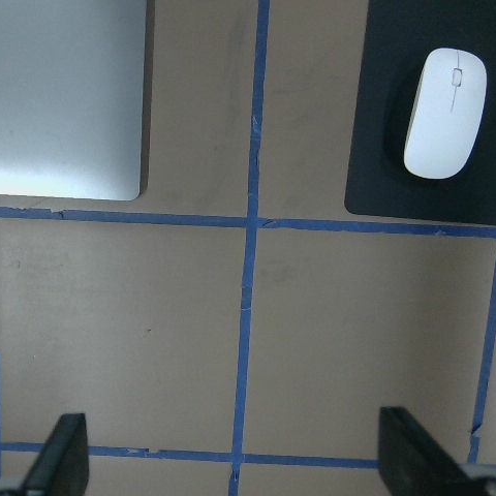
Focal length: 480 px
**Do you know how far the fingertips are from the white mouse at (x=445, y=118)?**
approximately 14.5 inches

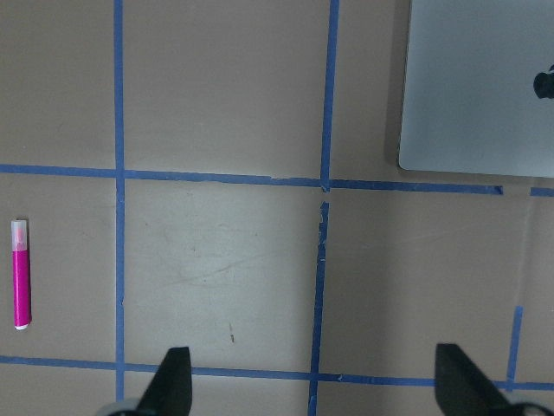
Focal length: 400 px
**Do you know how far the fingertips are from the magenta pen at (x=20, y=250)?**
approximately 17.7 inches

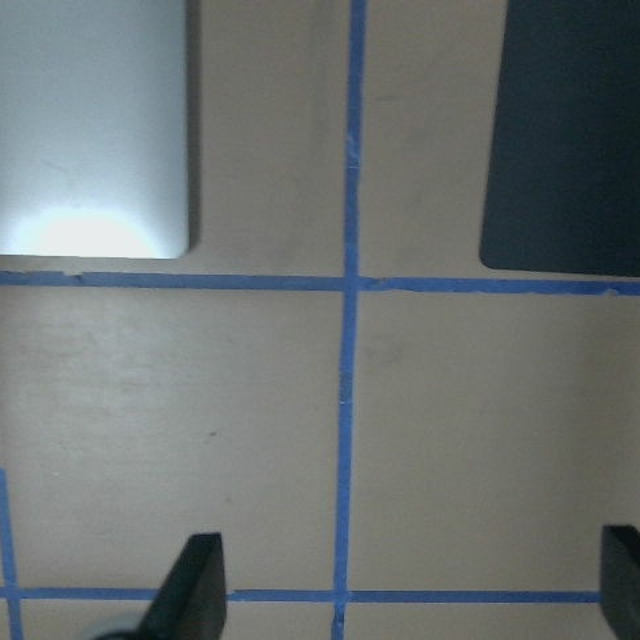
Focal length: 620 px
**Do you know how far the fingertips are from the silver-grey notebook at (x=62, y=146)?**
approximately 13.6 inches

